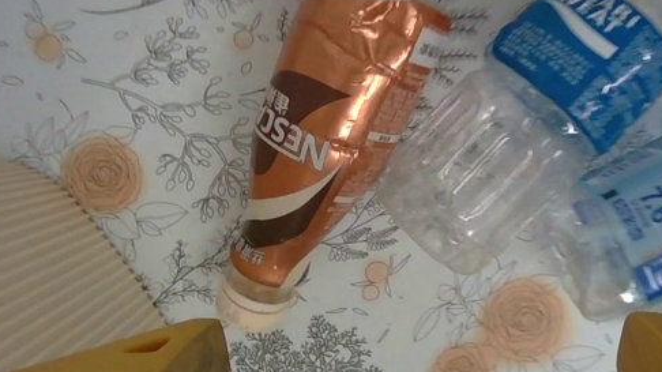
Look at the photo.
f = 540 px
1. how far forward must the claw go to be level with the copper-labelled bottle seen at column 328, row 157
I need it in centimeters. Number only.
11.3
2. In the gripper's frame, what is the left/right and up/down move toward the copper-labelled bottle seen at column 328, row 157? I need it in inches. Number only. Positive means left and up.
(1.4, -0.8)
